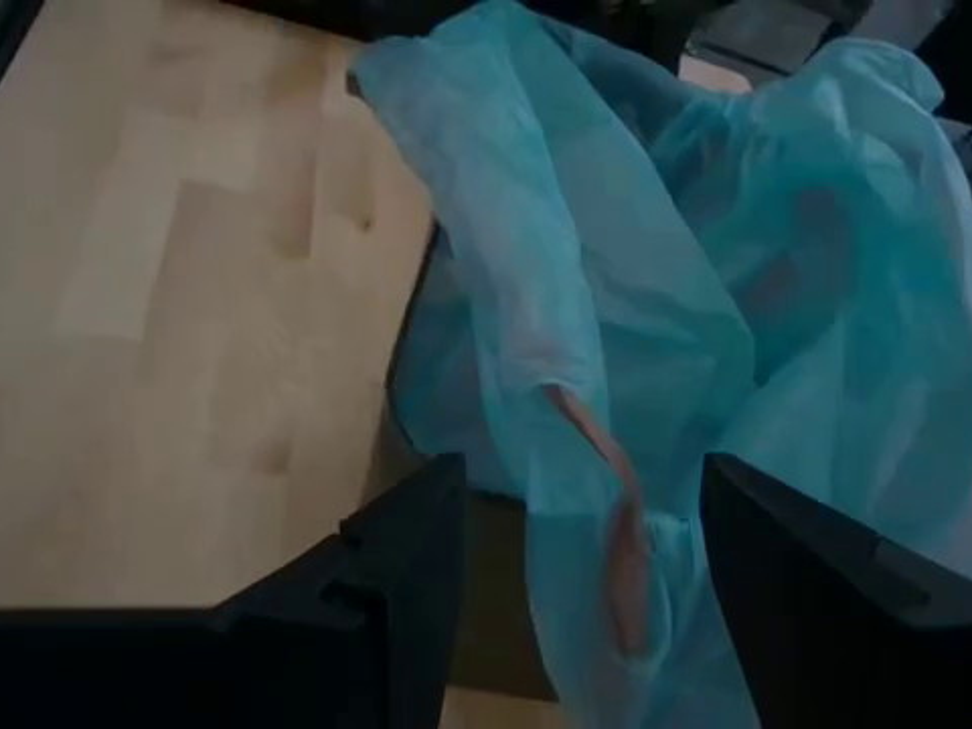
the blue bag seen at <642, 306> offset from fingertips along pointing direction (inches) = 2.8
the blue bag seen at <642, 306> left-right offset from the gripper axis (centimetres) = 2.3 to the right
